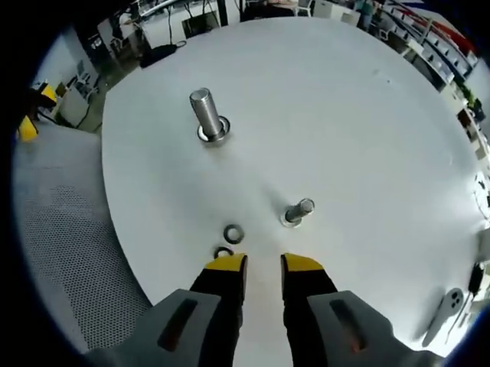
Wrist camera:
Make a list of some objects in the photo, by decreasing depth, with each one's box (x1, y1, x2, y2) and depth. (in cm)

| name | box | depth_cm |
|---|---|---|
| small metal ring | [197, 115, 230, 143] | 16.4 |
| silver metal bolt | [189, 88, 230, 142] | 14.8 |
| small metal ring | [279, 206, 302, 228] | 14.6 |

